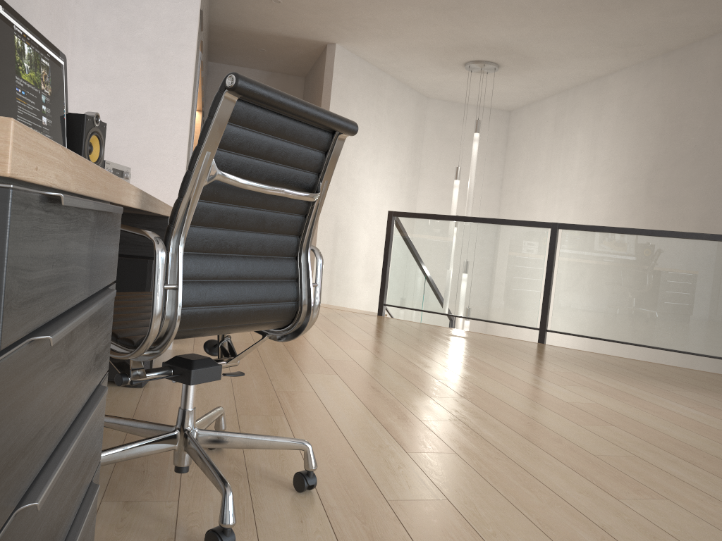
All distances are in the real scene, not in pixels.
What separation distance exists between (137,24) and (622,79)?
16.3ft

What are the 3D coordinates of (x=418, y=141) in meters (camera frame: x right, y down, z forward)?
(0.76, -1.71, 8.31)

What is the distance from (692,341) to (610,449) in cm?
270

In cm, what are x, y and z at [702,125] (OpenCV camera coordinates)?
(287, -122, 526)

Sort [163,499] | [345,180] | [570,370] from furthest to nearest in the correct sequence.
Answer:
1. [345,180]
2. [570,370]
3. [163,499]

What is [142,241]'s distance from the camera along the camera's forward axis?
2727mm

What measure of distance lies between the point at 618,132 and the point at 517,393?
164 inches

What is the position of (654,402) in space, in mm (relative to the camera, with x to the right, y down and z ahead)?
(1546, 696, 3292)

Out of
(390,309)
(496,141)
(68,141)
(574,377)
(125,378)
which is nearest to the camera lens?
(125,378)

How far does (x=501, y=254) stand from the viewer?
536 cm

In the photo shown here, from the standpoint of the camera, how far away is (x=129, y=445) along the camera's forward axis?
1.46 metres

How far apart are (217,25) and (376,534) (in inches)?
232

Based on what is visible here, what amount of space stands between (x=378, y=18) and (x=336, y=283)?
9.20 ft

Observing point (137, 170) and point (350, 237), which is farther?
point (350, 237)

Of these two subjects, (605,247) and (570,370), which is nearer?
(570,370)

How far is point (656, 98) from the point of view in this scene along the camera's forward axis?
19.2ft

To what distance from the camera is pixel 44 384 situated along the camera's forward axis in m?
0.60

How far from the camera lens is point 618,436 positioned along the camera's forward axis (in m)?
2.56

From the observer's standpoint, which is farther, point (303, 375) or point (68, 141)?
point (303, 375)

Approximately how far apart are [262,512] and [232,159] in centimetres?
86

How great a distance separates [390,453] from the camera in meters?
2.07

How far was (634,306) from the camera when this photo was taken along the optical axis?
482 centimetres

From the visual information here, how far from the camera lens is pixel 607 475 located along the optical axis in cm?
207
